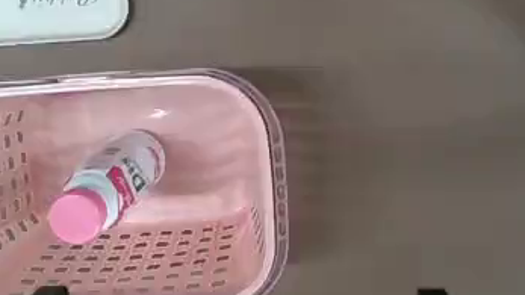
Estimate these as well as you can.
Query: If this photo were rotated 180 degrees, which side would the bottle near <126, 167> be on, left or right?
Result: Right.
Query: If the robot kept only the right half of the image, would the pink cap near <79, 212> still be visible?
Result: No.
